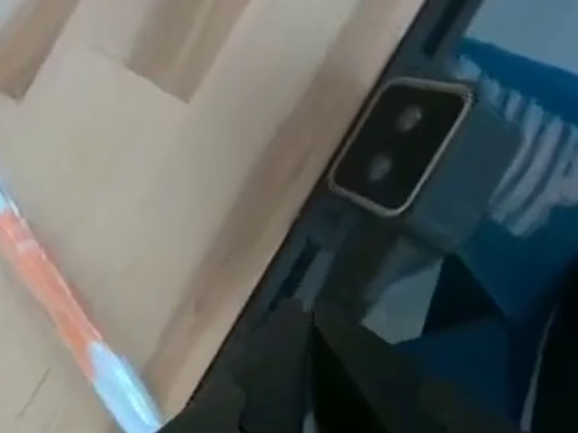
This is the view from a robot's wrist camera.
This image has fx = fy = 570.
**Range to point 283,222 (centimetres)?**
21 cm

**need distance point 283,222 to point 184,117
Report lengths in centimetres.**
5 cm

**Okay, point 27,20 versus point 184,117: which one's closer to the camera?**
point 27,20

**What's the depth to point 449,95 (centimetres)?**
17 cm

